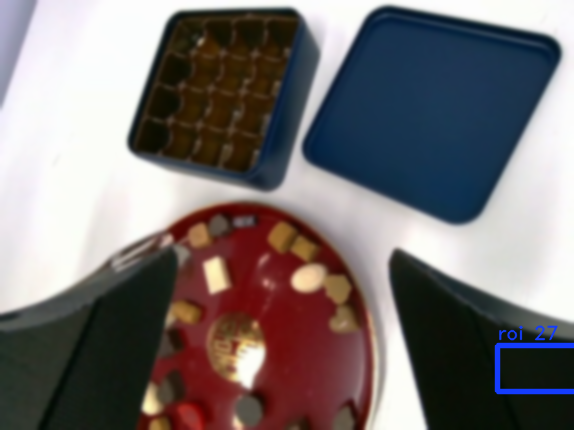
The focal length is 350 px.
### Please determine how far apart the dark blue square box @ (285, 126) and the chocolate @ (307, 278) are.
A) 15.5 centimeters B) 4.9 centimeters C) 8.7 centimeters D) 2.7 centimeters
A) 15.5 centimeters

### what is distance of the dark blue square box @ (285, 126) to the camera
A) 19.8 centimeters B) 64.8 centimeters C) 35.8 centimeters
C) 35.8 centimeters

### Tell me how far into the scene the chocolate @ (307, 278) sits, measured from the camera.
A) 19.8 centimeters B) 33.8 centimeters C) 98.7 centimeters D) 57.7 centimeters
B) 33.8 centimeters

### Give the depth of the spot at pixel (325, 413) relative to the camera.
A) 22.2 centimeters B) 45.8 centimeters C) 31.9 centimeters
C) 31.9 centimeters

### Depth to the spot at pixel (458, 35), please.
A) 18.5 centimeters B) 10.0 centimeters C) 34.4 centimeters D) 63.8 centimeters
C) 34.4 centimeters

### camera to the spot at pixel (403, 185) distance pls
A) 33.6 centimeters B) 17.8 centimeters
A) 33.6 centimeters

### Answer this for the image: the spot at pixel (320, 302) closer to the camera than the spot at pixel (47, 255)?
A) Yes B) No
A) Yes

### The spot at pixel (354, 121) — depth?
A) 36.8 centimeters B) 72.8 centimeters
A) 36.8 centimeters

